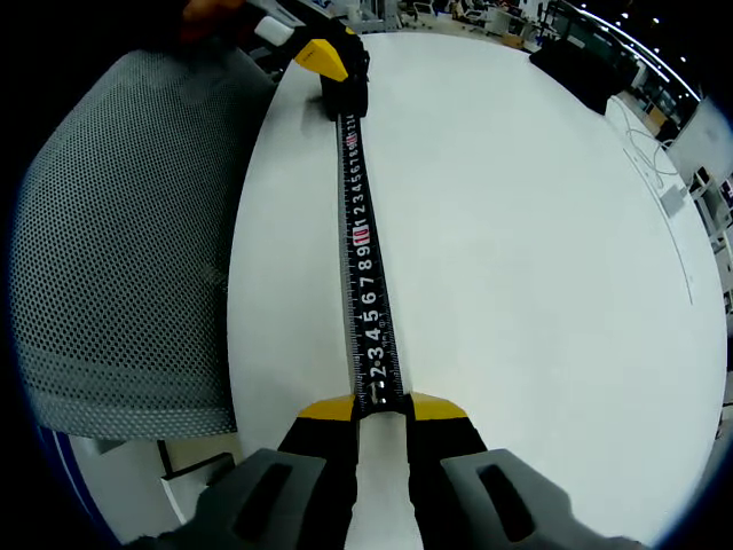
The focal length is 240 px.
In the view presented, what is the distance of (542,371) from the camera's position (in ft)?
0.402

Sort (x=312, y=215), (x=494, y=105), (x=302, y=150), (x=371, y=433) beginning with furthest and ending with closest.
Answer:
(x=494, y=105) > (x=302, y=150) > (x=312, y=215) > (x=371, y=433)

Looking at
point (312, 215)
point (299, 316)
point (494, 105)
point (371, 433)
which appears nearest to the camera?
point (371, 433)

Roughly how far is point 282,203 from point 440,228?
118 millimetres

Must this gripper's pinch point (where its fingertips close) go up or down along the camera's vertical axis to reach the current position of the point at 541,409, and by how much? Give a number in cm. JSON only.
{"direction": "down", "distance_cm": 2.1}

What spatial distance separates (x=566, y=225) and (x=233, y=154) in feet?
1.064

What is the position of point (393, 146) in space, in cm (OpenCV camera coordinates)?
(1.5, -11.5, 18.5)

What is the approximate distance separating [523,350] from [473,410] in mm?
49

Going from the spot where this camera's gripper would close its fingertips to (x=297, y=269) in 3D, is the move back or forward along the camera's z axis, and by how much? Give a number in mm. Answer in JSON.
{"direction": "forward", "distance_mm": 26}

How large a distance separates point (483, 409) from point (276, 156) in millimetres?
255

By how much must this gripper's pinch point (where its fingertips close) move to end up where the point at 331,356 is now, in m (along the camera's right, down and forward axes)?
(-0.029, -0.019, 0.008)

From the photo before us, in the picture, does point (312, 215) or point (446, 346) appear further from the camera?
point (312, 215)

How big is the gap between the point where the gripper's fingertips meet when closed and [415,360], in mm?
26

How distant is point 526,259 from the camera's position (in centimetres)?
14.7

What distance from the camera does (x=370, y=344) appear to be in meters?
0.125

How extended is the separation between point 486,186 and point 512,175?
0.114 ft

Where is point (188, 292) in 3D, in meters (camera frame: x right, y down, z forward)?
(-0.133, 0.008, 0.135)

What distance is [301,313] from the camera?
142 millimetres

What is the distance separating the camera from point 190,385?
109mm

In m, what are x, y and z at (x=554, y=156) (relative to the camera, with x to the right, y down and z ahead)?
(0.192, -0.135, 0.184)

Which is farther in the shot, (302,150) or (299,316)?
(302,150)

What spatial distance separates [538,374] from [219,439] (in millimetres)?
218

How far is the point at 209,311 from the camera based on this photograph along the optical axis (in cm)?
15.1

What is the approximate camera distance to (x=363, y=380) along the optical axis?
11.7cm

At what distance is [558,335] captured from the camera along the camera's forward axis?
0.129 metres

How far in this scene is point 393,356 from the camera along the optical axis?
0.399 ft
